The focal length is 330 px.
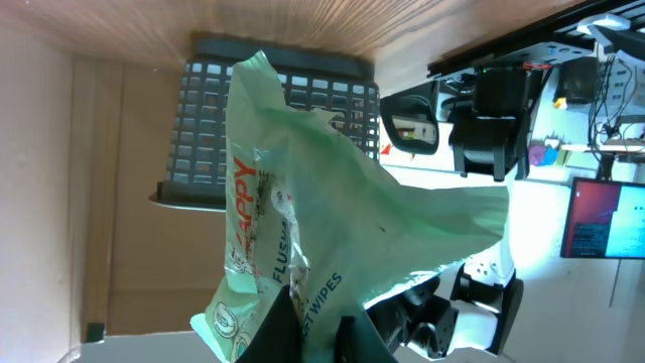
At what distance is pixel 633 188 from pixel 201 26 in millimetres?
1784

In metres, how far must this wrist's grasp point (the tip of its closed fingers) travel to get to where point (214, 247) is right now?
0.921

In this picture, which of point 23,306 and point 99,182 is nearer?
point 23,306

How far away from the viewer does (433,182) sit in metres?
2.917

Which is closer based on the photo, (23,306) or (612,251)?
(23,306)

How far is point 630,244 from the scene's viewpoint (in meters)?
1.429

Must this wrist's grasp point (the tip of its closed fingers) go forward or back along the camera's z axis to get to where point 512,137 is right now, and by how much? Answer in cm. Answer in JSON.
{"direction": "forward", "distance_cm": 30.6}

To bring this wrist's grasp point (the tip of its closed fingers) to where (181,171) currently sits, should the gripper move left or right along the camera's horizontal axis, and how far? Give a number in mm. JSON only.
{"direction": "left", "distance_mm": 221}

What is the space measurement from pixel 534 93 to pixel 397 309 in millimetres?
327

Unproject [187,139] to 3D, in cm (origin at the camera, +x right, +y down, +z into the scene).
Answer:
(-21.2, -6.6, 52.6)

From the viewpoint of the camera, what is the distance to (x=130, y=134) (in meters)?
0.836

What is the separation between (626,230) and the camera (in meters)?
1.414

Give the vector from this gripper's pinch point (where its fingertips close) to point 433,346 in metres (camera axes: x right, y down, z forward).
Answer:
(0.114, 0.130, 0.228)

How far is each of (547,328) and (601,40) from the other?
3.471 metres

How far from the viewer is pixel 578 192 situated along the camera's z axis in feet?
4.415

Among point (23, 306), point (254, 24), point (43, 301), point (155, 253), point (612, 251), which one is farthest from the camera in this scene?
point (612, 251)

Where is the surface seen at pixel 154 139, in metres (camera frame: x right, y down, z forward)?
(-0.431, -0.107, 0.852)

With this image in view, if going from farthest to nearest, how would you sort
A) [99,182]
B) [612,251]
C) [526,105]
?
[612,251]
[99,182]
[526,105]

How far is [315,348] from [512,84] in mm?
446

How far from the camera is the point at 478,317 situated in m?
0.429

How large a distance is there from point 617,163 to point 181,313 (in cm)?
194.1

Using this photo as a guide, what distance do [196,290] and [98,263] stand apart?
0.896ft

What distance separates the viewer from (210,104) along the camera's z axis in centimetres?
52.8

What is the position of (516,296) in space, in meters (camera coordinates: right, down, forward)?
(0.298, 0.176, 0.490)

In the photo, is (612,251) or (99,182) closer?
(99,182)

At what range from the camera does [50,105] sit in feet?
2.334

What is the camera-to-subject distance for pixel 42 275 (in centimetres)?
73.4
